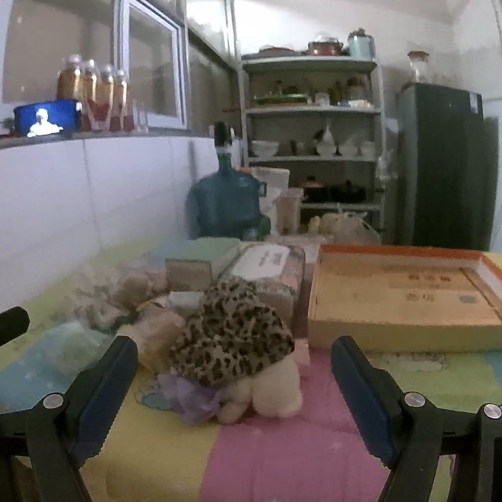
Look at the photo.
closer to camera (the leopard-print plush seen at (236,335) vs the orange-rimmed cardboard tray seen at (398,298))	The leopard-print plush.
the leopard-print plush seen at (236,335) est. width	8 cm.
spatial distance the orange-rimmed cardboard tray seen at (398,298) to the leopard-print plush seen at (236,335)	24 cm.
